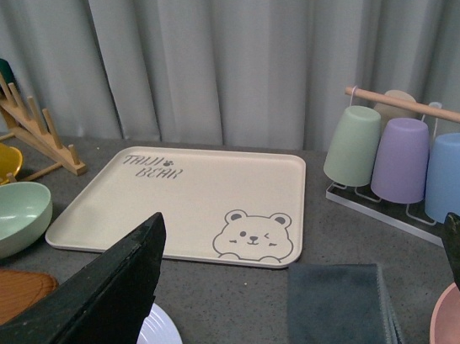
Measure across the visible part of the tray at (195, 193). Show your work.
Real span: about 38.1 cm
Edge pixels: (75, 198), (303, 212)
Span in the image = sqrt((303 - 75)^2 + (212 - 198)^2) = 228 px
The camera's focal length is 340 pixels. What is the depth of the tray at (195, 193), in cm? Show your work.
Distance from the camera = focal length * real span / span in the image = 340 * 38.1 / 228 = 56.8 cm
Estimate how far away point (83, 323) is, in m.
0.064
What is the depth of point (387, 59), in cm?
63.5
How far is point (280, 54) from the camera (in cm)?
60.9
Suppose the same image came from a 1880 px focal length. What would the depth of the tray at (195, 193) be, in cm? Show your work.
Distance from the camera = focal length * real span / span in the image = 1880 * 38.1 / 228 = 314.2 cm
